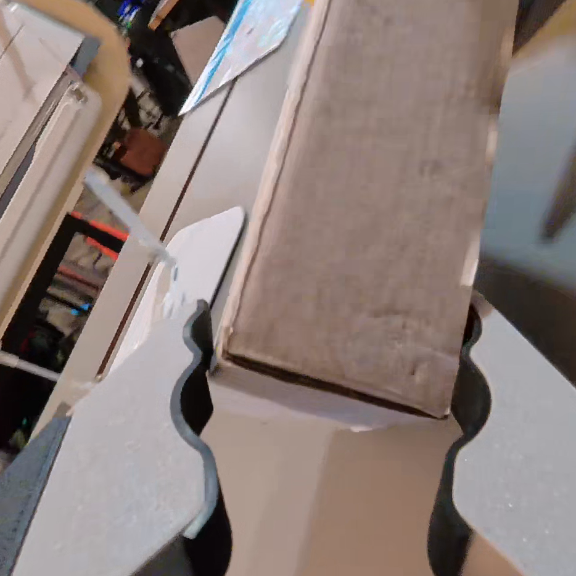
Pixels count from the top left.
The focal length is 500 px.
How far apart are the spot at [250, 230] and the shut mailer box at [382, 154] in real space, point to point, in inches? 1.4 inches
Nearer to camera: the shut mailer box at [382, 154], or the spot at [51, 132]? the shut mailer box at [382, 154]
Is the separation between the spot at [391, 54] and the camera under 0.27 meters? yes
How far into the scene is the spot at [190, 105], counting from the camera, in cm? 79.3 centimeters
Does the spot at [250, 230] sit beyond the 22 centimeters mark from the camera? no
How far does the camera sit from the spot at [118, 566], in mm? 63 millimeters
